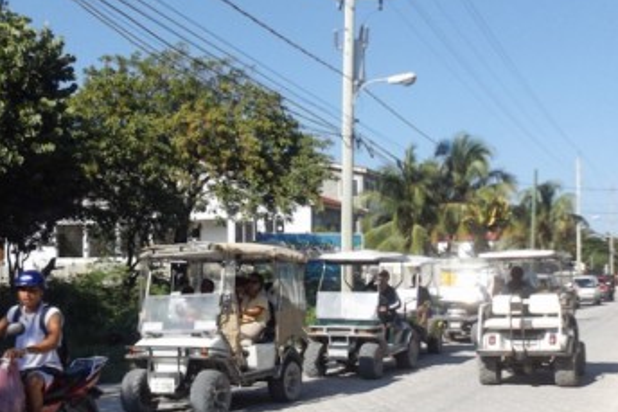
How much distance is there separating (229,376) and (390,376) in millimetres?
5500

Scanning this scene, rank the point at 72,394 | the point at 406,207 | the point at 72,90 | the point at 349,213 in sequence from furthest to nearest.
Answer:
the point at 406,207, the point at 349,213, the point at 72,90, the point at 72,394

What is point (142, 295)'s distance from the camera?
11.8 metres

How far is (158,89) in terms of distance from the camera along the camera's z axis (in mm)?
28576

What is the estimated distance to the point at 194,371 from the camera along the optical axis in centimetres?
1112

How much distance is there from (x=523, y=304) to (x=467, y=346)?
1000cm

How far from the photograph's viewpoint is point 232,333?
449 inches

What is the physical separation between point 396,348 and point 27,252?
32.4 feet

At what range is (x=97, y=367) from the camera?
25.9 feet

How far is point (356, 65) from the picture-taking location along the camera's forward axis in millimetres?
25894

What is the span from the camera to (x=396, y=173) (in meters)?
43.9

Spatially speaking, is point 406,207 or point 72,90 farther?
point 406,207

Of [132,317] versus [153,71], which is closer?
[132,317]

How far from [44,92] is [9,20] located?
4.95ft

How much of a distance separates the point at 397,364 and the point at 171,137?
39.9 ft

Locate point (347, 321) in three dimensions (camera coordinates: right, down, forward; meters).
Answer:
(0.67, 2.01, 16.28)

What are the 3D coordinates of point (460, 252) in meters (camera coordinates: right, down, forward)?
(5.68, 1.77, 35.37)

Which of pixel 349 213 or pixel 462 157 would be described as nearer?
pixel 349 213

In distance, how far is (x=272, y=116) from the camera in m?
29.0

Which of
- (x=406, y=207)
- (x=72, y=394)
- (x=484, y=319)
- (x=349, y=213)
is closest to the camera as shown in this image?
(x=72, y=394)

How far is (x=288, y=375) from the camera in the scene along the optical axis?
12.5m

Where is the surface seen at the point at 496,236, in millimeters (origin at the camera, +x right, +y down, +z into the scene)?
(9457, 1570, 47779)

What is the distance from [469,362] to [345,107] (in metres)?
8.96
